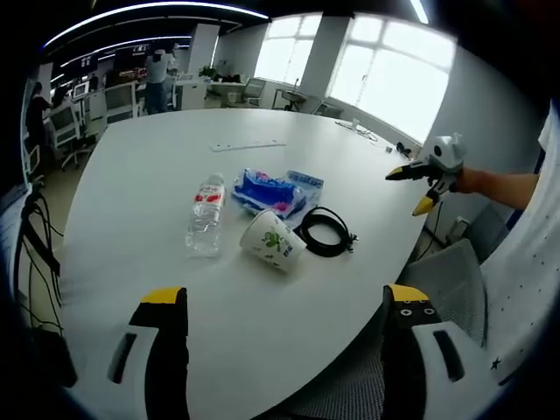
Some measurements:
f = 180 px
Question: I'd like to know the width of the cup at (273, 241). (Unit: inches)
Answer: 3.2

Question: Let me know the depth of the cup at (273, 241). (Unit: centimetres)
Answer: 24.8

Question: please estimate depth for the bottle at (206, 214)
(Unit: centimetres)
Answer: 25.2

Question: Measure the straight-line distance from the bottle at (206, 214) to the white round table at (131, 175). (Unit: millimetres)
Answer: 300

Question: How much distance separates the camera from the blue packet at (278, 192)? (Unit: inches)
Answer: 14.4

